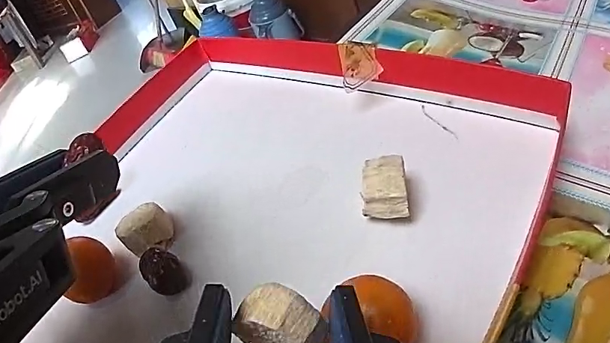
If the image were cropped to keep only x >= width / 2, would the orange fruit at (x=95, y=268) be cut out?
yes

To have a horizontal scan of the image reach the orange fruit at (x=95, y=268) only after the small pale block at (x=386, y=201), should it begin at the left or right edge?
right

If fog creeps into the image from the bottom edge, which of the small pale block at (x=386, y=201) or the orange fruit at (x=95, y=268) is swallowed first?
the orange fruit

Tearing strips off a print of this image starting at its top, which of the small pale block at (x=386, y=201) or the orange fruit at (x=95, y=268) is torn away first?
the small pale block

